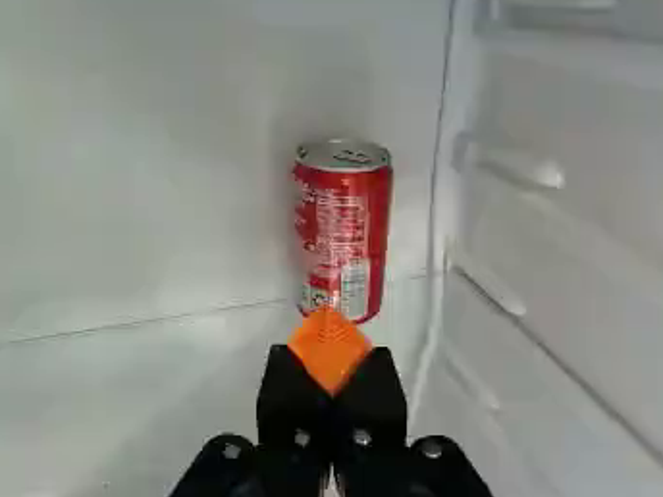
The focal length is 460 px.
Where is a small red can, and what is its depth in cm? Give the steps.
Pixel: (342, 224)
Edges: (295, 231), (388, 231)
Size in the image = 388 - 295 = 93 px
Real size: about 5.2 cm
Depth = focal length * real size / size in the image = 460 * 5.2 / 93 = 25.7 cm
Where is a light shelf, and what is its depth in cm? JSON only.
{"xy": [135, 378], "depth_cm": 32.1}
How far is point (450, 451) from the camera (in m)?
0.126
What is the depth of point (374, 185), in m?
0.246
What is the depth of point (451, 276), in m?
0.352
